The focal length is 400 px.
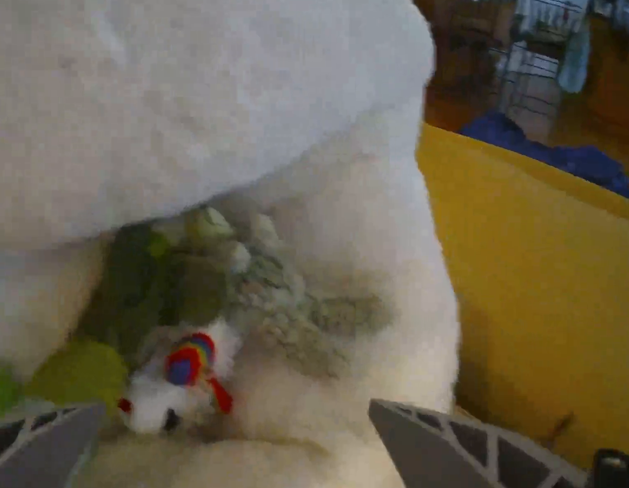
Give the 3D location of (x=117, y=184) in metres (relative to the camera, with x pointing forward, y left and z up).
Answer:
(0.148, 0.075, 0.025)

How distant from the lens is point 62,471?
0.07 metres

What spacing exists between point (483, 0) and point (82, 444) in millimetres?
3457

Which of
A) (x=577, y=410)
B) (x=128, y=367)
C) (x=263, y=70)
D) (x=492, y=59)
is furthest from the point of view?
(x=492, y=59)

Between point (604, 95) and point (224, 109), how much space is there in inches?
173.83

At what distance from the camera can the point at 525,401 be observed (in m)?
0.38

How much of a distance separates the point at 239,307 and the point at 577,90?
332.9 cm

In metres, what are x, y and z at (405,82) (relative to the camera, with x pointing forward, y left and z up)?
(0.284, -0.063, 0.108)

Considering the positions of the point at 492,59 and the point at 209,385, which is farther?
the point at 492,59

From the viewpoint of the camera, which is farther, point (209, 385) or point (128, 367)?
point (209, 385)

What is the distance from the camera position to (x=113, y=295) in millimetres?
192

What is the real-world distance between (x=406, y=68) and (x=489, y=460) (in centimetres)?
24.8

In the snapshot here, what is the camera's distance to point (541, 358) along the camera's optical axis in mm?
407

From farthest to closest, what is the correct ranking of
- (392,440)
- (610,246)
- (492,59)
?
(492,59) > (610,246) > (392,440)

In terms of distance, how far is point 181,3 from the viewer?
4.70 inches

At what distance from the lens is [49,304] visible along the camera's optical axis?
23.5 centimetres

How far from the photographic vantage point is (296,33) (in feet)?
0.55

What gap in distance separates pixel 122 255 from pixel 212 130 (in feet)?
0.30

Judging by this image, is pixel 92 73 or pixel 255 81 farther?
pixel 255 81

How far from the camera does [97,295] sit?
7.70 inches

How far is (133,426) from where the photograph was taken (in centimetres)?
19.4

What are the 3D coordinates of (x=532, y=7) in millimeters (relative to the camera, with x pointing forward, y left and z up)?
(3252, -1804, 1922)

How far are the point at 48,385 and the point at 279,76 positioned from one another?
0.556ft
